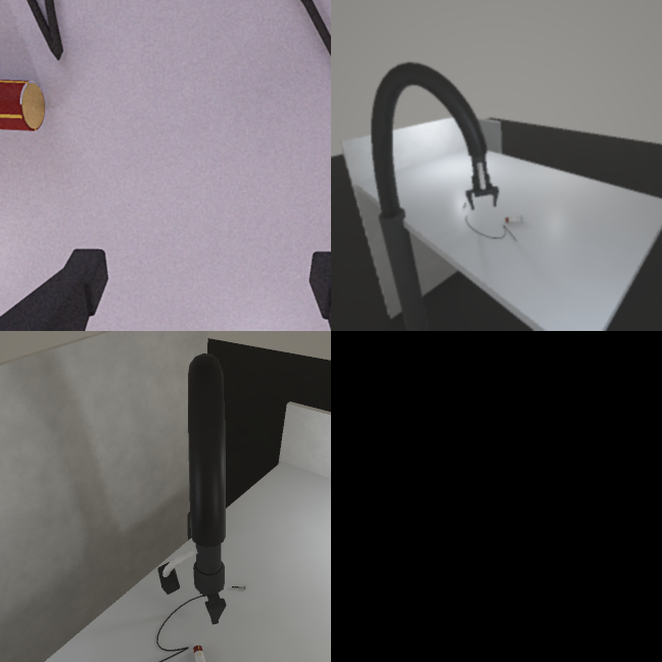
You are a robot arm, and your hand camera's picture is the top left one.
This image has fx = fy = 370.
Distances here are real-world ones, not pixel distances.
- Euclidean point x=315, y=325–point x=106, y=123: 14.0 centimetres
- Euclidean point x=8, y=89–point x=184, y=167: 7.0 centimetres
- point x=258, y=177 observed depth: 15.0 centimetres
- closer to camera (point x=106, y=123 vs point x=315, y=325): point x=106, y=123
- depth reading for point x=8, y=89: 13.5 centimetres
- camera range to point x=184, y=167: 15.3 centimetres
